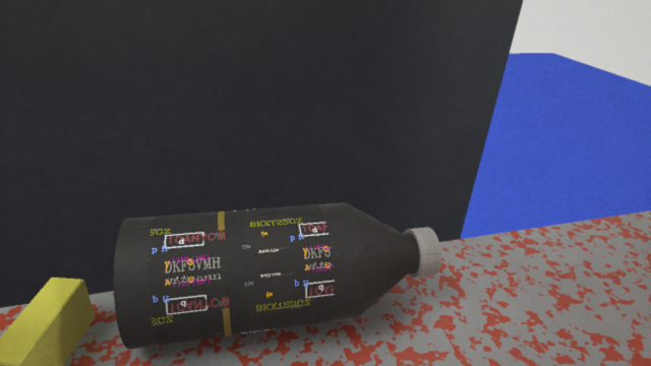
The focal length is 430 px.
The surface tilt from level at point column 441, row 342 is 0 degrees.
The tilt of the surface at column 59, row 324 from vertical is 0 degrees.
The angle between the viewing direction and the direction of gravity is 60 degrees.
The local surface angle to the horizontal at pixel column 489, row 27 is 90 degrees.
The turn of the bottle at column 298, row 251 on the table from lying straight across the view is 13 degrees.
